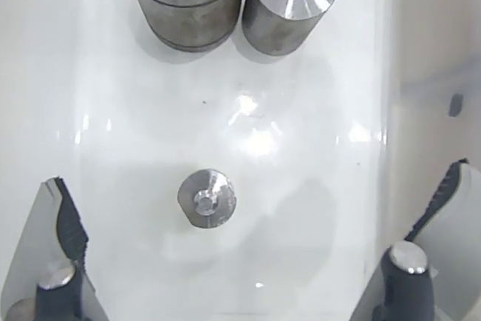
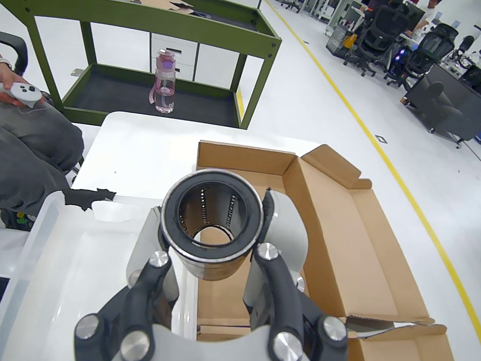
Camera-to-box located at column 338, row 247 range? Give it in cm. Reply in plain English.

Its depth is about 34.3 cm.

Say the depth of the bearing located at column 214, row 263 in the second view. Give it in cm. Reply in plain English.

Approximately 9.8 cm.

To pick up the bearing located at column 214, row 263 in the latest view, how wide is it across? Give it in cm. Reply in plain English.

Just about 5.3 cm.

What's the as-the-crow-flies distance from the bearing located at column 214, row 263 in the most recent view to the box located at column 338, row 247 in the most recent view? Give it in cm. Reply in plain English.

Best guess: 32.3 cm.

